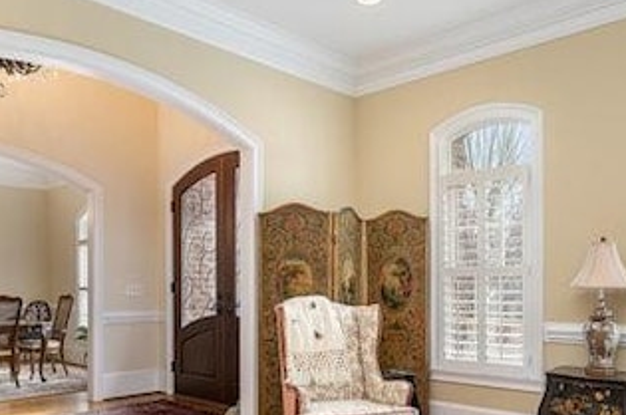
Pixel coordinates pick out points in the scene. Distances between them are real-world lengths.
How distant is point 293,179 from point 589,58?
2479mm

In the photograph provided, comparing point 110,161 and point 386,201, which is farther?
point 110,161

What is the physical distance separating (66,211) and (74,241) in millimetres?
588

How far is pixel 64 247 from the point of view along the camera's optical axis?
416 inches

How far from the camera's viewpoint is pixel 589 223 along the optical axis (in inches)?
167

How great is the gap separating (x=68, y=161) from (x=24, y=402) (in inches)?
104

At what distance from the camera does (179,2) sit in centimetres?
456

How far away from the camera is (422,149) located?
17.6 feet

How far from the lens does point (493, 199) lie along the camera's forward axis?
487cm

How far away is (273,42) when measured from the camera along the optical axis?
519 cm

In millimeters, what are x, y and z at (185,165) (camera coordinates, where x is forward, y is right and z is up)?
(7089, -1420, 431)

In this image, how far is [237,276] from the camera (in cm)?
613

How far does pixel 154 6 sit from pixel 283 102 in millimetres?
1303

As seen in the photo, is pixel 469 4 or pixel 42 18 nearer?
pixel 42 18

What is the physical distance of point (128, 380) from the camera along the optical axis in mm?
6884

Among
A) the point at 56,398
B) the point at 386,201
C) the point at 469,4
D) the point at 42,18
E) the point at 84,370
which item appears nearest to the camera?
the point at 42,18

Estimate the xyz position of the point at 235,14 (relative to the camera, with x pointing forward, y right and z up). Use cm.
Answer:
(485, -57, 141)

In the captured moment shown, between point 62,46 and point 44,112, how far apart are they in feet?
10.1

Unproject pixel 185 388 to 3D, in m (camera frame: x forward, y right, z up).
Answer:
(6.61, -1.40, -2.02)

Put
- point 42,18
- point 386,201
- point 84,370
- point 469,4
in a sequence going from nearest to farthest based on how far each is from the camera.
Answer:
1. point 42,18
2. point 469,4
3. point 386,201
4. point 84,370

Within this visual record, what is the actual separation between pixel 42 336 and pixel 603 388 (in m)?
7.10

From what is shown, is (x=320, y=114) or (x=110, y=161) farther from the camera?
(x=110, y=161)

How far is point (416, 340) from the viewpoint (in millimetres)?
5041
